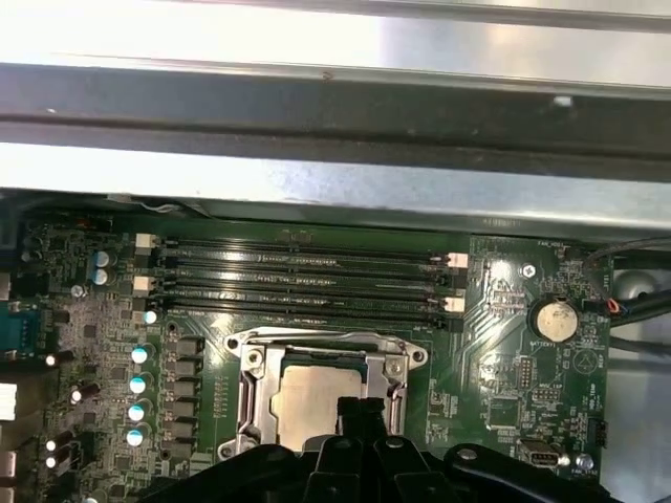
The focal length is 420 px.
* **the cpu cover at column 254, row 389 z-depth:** 20.7 centimeters
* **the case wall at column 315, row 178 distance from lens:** 6.2 centimeters
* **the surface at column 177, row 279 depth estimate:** 20.9 centimeters
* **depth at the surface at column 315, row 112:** 6.0 centimeters
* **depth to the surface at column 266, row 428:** 20.5 centimeters
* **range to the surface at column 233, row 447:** 20.9 centimeters
